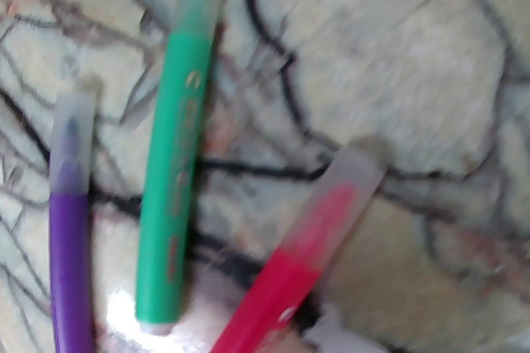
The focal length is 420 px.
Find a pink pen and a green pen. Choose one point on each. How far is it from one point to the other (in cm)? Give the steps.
Pink pen: pixel (348, 183), depth ≈ 12.6 cm
Green pen: pixel (179, 101), depth ≈ 12.4 cm
Difference across the image ≈ 5.7 cm
Depth difference = 12.6 − 12.4 = 0.2 cm
Distance = √(difference across the image² + depth difference²) = √(5.7² + 0.2²) = 5.7 cm
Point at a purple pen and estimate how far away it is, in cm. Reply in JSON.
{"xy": [74, 112], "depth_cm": 13.5}
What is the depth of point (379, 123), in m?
0.129
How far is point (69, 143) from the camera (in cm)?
13.2
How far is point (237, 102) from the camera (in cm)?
13.4
